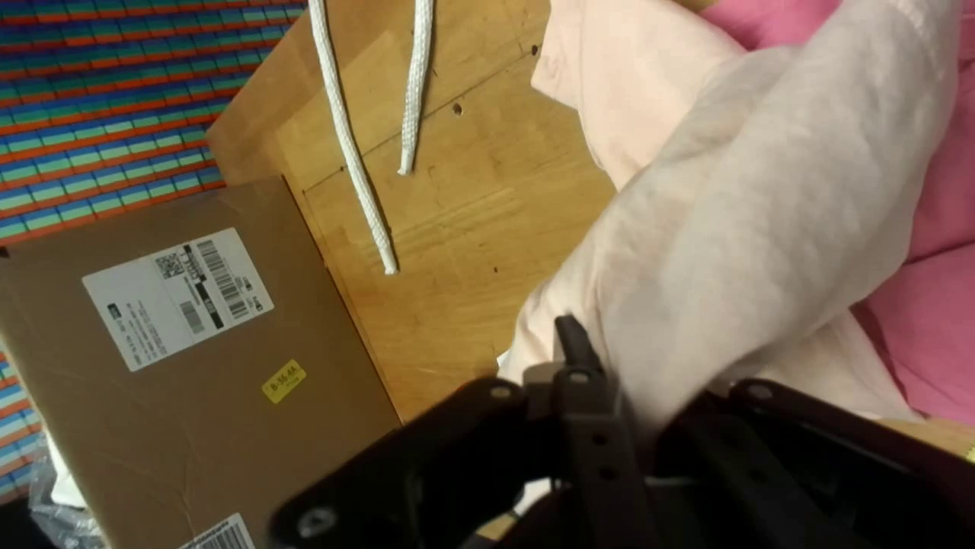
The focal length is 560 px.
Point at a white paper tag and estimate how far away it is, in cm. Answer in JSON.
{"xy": [184, 292], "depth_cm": 58.4}
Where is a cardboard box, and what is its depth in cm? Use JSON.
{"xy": [198, 429], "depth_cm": 56.7}
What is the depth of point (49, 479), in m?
0.672
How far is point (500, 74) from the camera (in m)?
0.397
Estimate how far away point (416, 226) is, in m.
0.536
